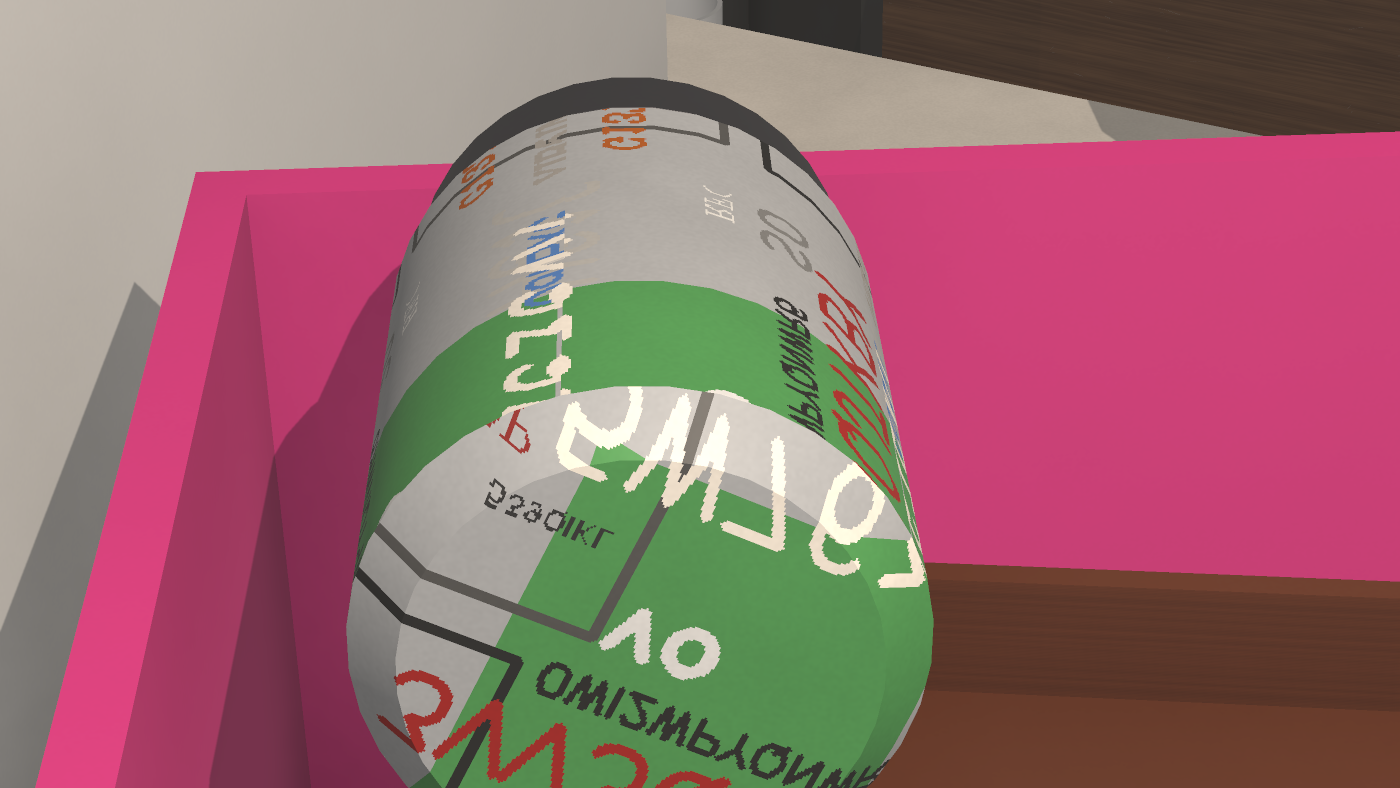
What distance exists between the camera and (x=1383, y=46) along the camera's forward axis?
2690 millimetres

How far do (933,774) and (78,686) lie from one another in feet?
0.421

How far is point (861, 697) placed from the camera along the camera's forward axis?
32.6 centimetres

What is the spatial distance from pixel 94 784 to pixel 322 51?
0.807ft

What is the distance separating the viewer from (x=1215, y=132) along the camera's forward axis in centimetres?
73.1

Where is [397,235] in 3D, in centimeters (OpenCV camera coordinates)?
(-4.7, -2.5, 44.0)

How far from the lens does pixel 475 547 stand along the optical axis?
1.034 feet

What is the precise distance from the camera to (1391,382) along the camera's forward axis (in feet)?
1.512

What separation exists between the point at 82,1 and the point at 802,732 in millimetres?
192

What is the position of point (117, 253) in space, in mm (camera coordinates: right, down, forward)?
(-97, -23, 472)

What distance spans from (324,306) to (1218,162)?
0.464 feet

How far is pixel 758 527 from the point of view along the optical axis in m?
0.315

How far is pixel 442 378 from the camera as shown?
0.334 m

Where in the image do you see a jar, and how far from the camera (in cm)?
(636, 468), 31.1 cm

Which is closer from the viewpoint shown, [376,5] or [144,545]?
[144,545]

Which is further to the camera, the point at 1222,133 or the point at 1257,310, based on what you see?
the point at 1222,133

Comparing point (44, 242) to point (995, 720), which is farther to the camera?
point (44, 242)

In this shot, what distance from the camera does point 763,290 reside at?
0.343m
